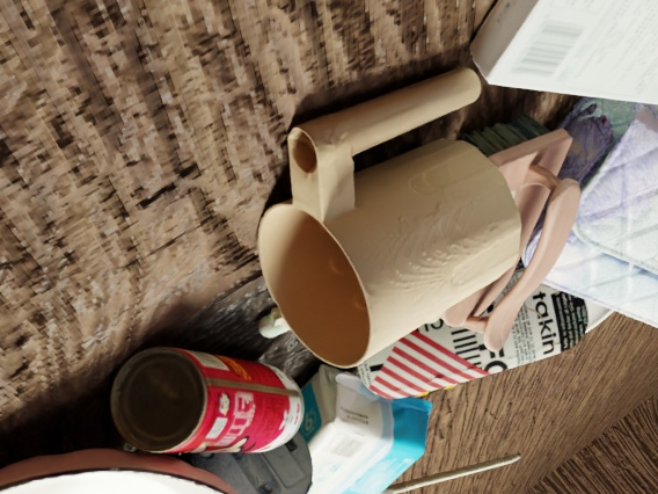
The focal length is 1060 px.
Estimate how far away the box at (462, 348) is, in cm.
73.3
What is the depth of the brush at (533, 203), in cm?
61.7
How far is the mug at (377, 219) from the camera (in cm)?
51.0
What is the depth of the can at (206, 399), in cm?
58.8
